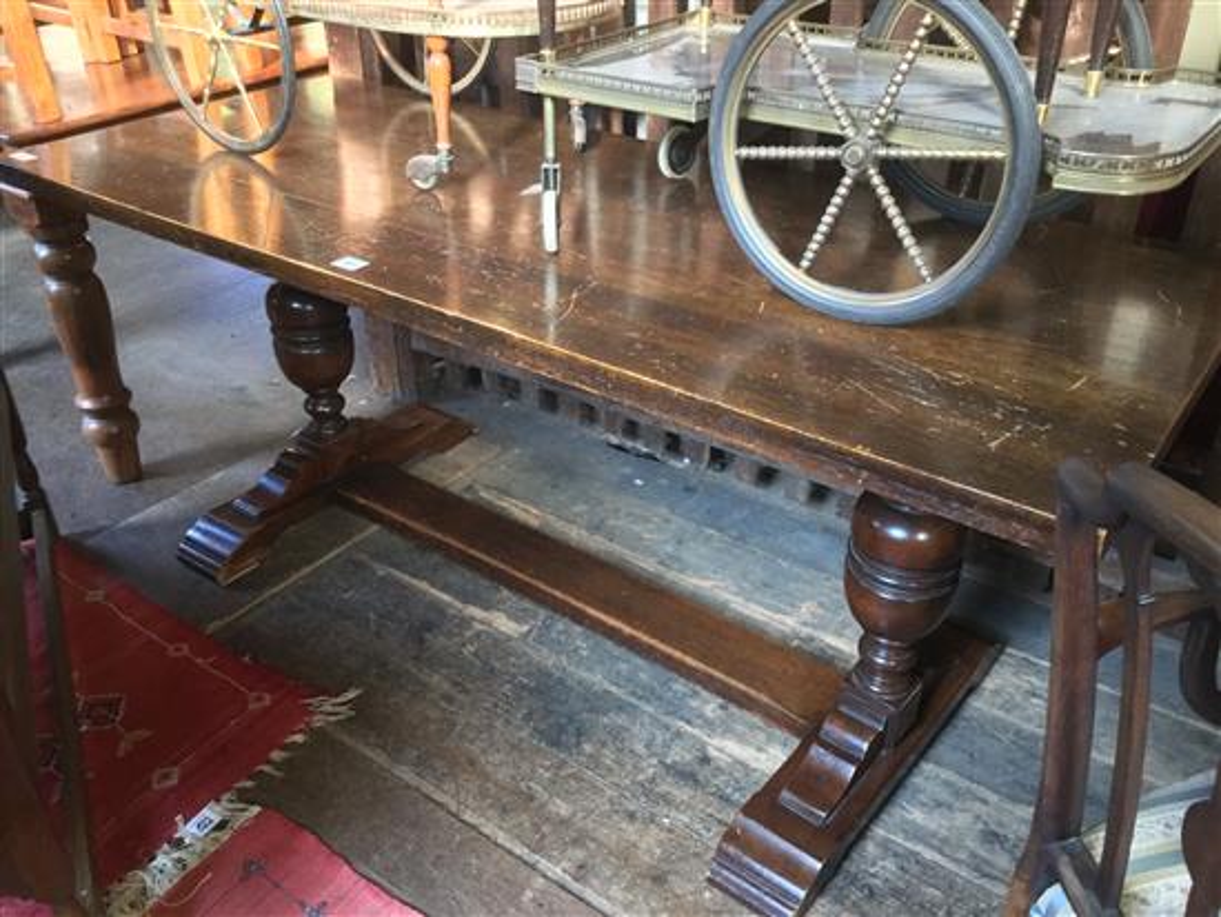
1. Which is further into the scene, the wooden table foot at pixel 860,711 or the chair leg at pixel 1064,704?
the wooden table foot
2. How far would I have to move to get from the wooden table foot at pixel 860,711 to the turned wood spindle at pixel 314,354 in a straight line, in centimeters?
137.8 cm
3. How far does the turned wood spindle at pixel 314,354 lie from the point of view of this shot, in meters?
3.545 m
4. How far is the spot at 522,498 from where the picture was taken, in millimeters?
3848 mm
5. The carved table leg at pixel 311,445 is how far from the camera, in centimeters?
370.7 cm
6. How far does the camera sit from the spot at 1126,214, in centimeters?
317.9 cm
